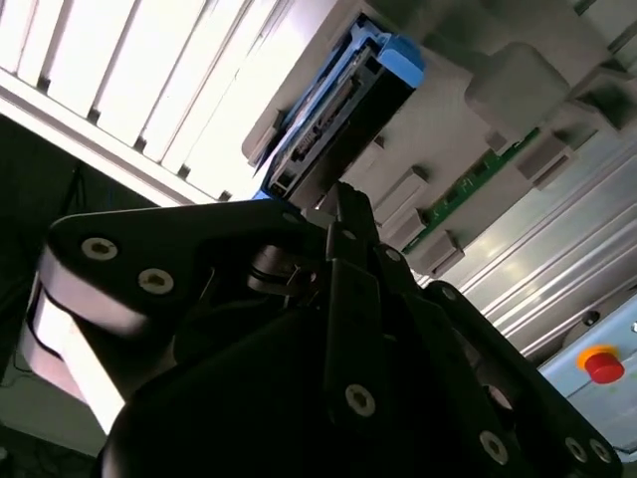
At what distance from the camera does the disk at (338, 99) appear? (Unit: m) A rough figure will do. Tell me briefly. 0.15 meters, roughly.
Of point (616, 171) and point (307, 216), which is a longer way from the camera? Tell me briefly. It would be point (616, 171).
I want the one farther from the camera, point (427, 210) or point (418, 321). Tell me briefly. point (427, 210)
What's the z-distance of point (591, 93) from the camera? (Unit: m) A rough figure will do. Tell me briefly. It's about 0.27 meters away.
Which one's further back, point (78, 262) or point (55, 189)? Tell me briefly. That's point (55, 189).
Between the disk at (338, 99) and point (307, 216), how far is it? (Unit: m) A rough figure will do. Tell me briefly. About 0.05 meters.
